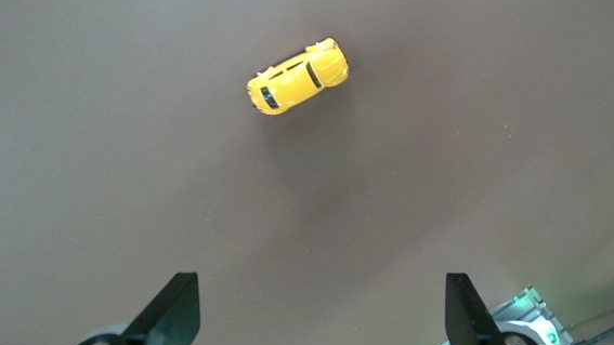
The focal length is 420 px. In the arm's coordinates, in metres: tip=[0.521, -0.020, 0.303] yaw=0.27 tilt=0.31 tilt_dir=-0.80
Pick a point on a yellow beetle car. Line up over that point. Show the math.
Yellow beetle car: pixel (316, 68)
Going straight down, the gripper lands at: (297, 89)
Offset right in the image ≈ 0.021 m
Offset up in the image ≈ 0.019 m
Image right, in the arm's axes = (cos(yaw), sin(yaw)) = (cos(0.27), sin(0.27)) = (0.964, 0.267)
Image up, in the arm's axes = (-sin(yaw), cos(yaw)) = (-0.267, 0.964)
Move = offset right × image right + offset up × image up = 0.021 × (0.964, 0.267) + 0.019 × (-0.267, 0.964) = (0.015, 0.024) m
Target = tip + move = (0.521, -0.020) + (0.015, 0.024) = (0.536, 0.004) m
Length of the move = √(0.015² + 0.024²) = 0.028 m
Lined up before the move (within 0.02 m)? 0.028 ≥ 0.02, so no
